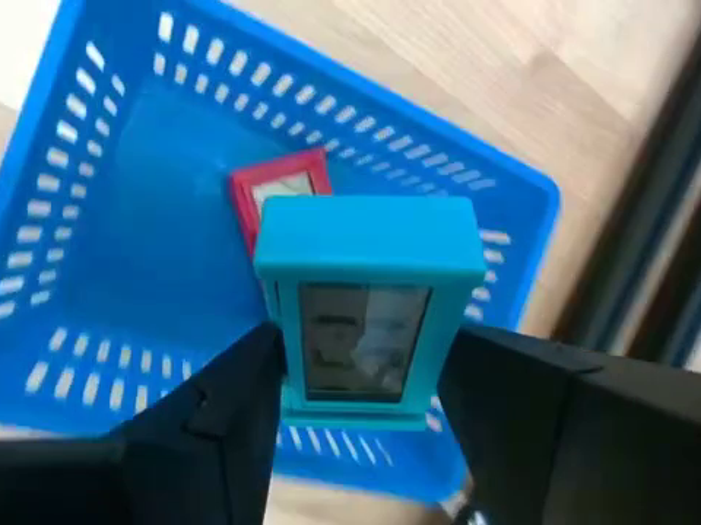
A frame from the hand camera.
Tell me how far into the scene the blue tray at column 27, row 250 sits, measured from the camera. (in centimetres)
11.9 centimeters
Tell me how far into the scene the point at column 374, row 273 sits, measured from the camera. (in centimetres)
7.3 centimeters
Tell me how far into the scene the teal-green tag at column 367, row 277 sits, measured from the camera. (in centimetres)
7.4 centimeters
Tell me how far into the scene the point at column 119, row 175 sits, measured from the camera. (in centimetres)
15.7 centimeters
